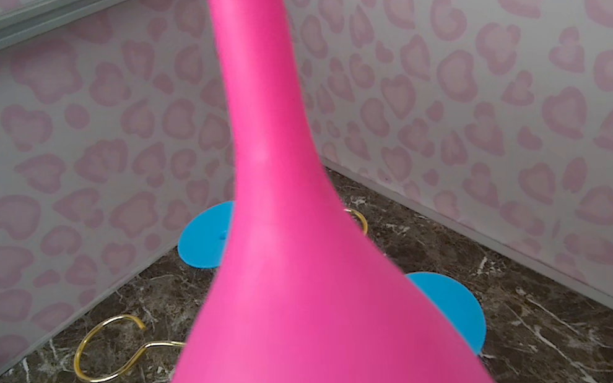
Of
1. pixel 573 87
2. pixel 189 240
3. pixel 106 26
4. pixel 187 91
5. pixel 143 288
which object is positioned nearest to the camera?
pixel 189 240

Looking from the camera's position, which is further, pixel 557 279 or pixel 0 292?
pixel 0 292

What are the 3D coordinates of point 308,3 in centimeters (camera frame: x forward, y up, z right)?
(78.0, 30.6, 1.0)

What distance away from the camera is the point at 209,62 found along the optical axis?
32.58 inches

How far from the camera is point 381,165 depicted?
845 millimetres

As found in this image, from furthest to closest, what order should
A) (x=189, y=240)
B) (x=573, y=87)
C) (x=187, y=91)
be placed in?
(x=187, y=91) → (x=573, y=87) → (x=189, y=240)

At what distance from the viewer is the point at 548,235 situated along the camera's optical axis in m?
0.62

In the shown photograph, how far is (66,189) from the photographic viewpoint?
0.73 meters

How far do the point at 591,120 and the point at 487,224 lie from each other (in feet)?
0.81

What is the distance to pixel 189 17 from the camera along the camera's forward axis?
0.77m

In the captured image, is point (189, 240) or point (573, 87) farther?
point (573, 87)

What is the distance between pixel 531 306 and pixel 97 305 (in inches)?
28.14

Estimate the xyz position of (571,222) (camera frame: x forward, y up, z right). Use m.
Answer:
(0.585, -0.044, 0.398)

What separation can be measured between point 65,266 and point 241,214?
0.81 m

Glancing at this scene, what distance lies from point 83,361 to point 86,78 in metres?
0.41

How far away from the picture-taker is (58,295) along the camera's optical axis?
769mm

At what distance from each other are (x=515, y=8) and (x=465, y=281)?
0.36 metres

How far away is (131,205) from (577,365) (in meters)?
0.78

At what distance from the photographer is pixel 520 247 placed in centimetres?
67.3

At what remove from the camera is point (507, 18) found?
0.53 meters

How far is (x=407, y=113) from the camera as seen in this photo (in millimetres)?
727

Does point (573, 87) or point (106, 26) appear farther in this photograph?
point (106, 26)

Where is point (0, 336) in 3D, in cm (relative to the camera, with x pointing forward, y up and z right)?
(72.5, -23.2, -50.7)
